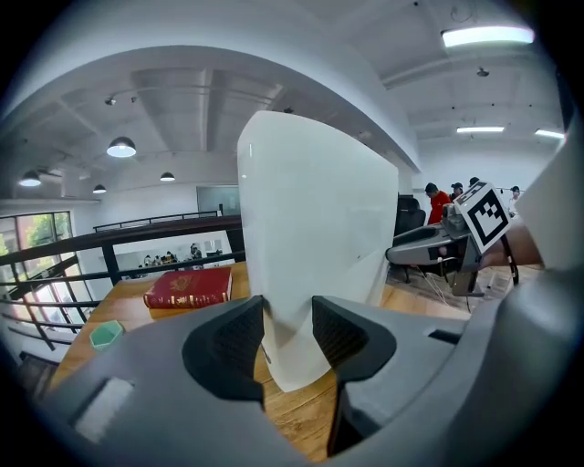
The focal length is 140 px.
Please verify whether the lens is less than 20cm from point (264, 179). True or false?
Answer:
true
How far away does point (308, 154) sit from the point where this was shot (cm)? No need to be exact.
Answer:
11cm
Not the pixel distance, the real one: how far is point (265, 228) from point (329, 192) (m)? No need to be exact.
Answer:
0.07m
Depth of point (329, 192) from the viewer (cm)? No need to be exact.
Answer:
12cm
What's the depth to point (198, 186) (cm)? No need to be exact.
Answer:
518cm
